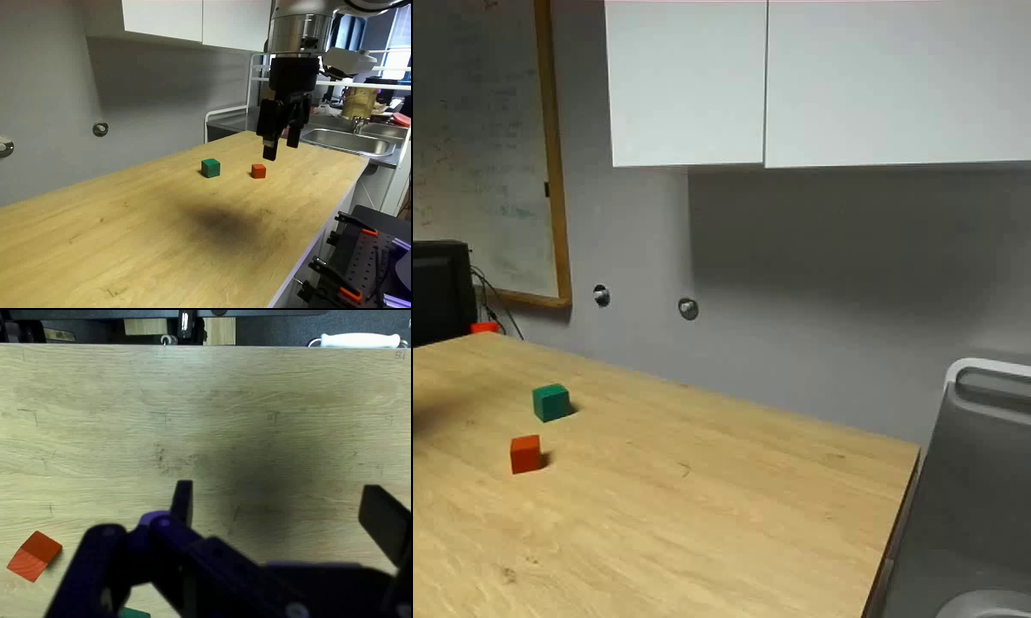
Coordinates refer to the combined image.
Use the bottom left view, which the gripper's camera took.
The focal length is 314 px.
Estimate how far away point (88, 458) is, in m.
0.382
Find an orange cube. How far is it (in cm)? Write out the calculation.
Position in the image: (34, 556)
Edges: (20, 546), (47, 566)
Apparent size = sqrt((47 - 20)^2 + (566 - 546)^2) = 34 px
Actual size ≈ 4.1 cm
Distance = focal length * actual size / apparent size = 314 * 4.1 / 34 = 37.9 cm
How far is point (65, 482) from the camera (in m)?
0.395
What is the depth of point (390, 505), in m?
0.133
